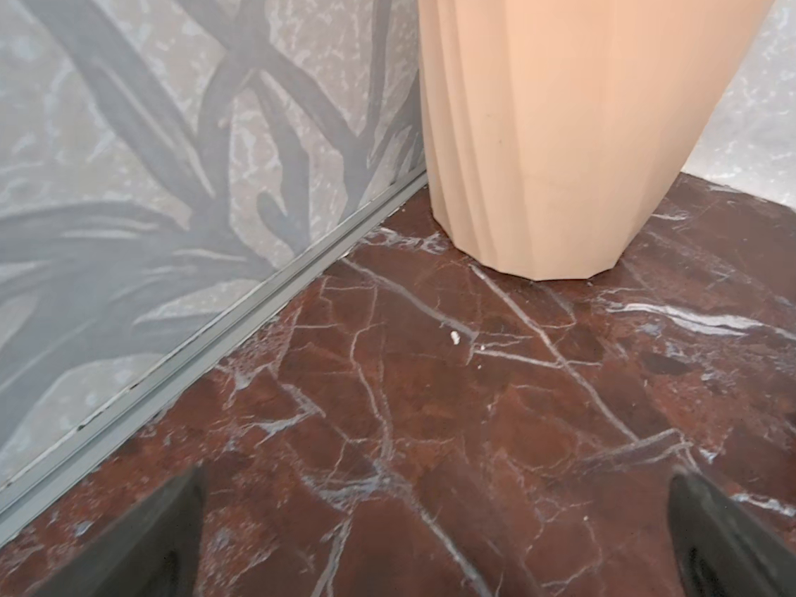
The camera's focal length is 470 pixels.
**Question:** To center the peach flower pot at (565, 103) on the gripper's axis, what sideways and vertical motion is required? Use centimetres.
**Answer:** 6.4 centimetres to the right, 3.6 centimetres up

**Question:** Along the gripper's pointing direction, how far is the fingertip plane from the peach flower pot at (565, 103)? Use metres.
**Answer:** 0.166 metres

